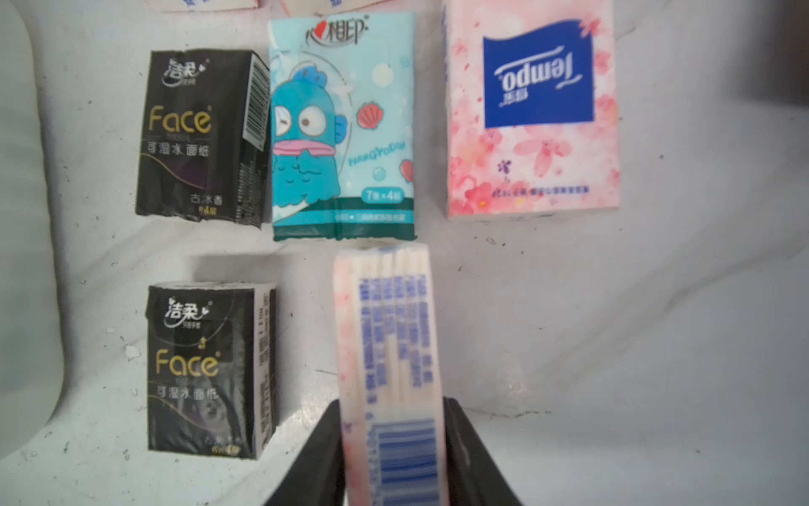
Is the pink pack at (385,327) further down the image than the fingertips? no
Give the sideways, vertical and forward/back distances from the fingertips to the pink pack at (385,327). 0.1 inches to the left; 1.6 inches up; 0.3 inches back
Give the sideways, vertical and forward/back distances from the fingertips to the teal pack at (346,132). 0.7 inches to the left; 3.1 inches up; 1.5 inches forward
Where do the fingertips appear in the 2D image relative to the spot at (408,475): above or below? above
